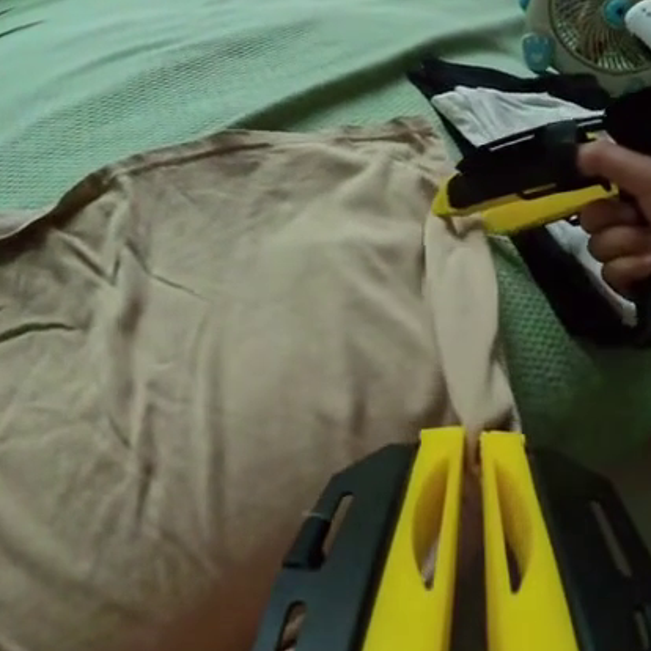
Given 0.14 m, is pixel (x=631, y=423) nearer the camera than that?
no
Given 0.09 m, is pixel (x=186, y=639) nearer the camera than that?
no
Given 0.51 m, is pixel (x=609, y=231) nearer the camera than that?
yes
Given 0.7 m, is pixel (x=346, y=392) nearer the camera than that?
yes
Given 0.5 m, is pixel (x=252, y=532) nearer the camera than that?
yes
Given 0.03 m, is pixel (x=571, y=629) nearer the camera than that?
no
